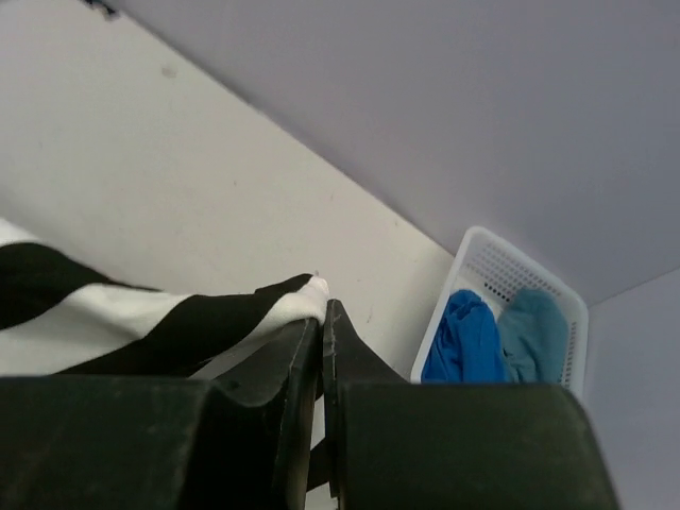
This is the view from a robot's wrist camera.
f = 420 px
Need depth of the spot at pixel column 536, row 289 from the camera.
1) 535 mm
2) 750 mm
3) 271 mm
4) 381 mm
2
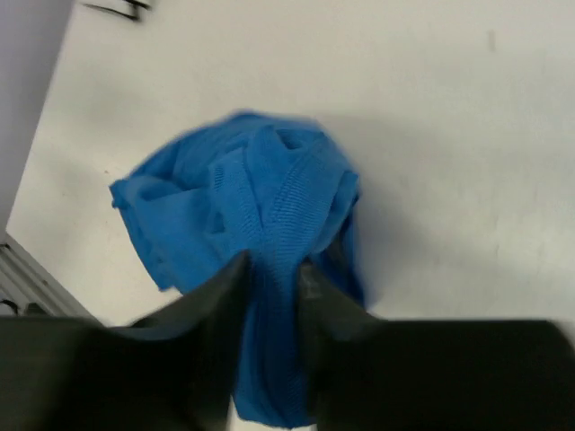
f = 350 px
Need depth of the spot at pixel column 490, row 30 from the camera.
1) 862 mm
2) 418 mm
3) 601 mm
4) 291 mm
4
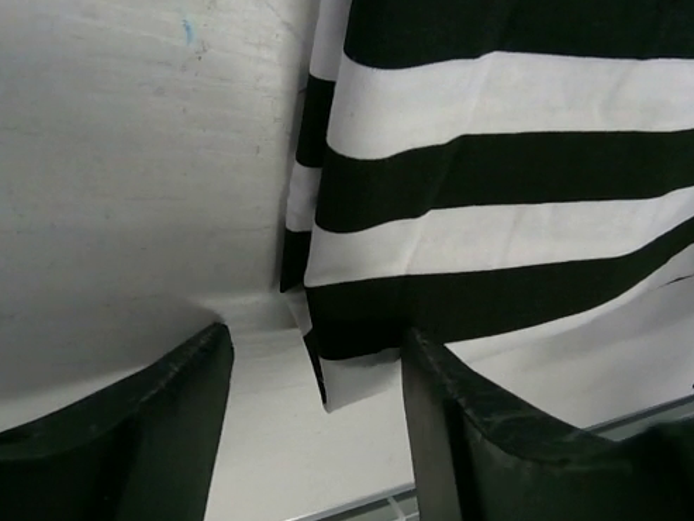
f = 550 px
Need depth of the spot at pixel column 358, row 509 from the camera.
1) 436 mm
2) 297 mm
2
